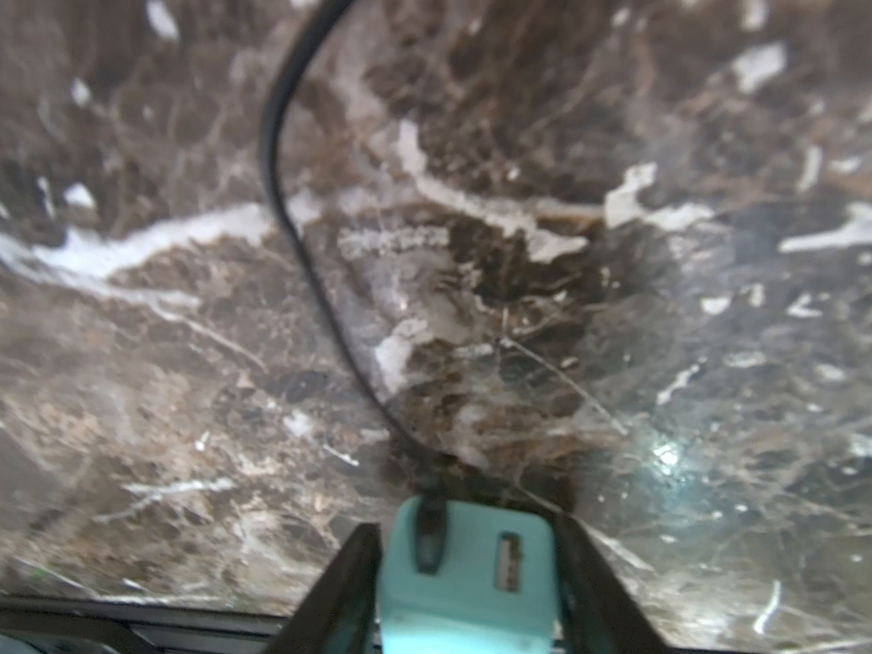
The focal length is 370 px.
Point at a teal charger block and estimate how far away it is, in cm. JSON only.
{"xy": [481, 611], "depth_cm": 7.8}
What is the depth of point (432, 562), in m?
0.082
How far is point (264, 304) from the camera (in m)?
0.076
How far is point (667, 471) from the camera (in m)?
0.082
